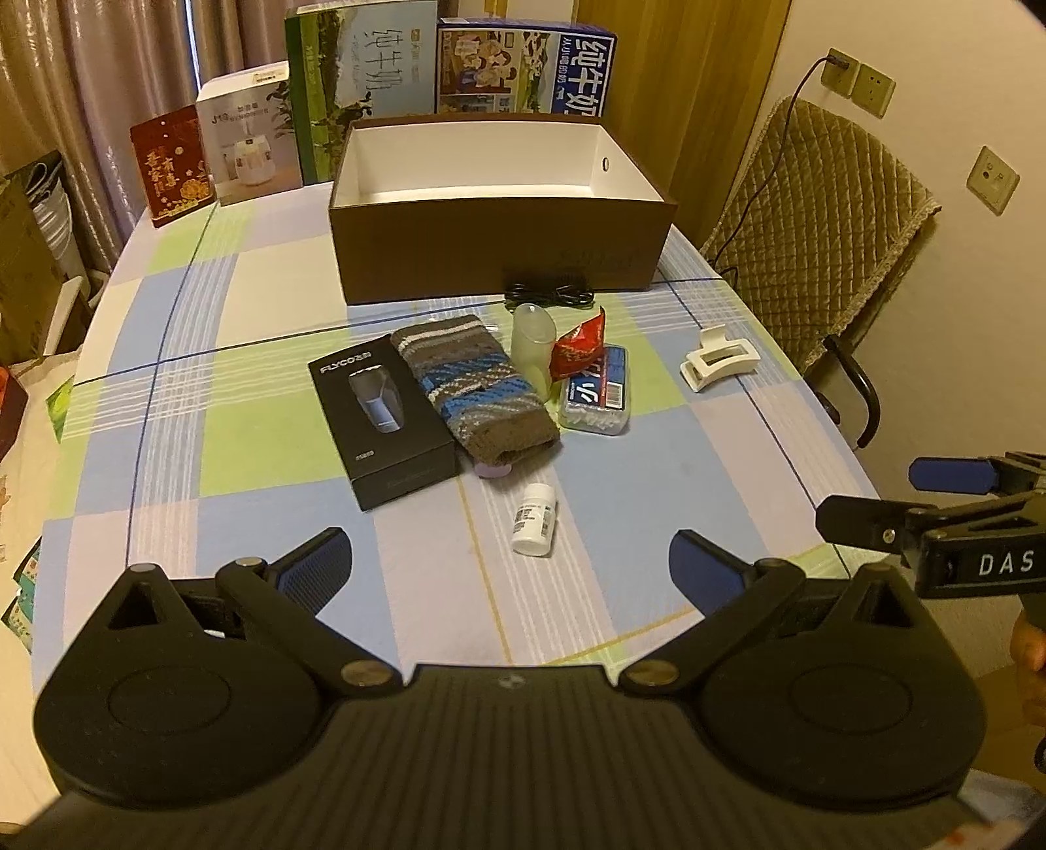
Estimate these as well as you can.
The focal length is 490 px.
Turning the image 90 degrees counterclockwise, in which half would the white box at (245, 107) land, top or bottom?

bottom

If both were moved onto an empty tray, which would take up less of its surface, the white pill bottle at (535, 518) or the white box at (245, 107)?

the white pill bottle

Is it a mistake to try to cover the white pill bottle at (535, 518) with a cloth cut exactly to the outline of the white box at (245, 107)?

no

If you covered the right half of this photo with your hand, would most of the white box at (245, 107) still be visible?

yes

